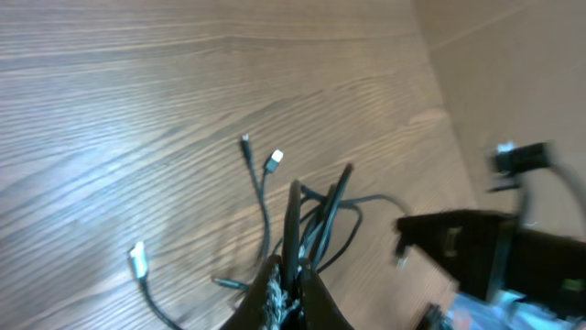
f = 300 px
sensor-to-point at (311, 195) distance: 459 mm
sensor-to-point at (244, 274) distance: 365 mm
sensor-to-point at (390, 256) distance: 565 mm
sensor-to-point at (255, 184) distance: 398 mm
sensor-to-point at (417, 128) distance: 720 mm
sensor-to-point at (553, 291) distance: 214 mm
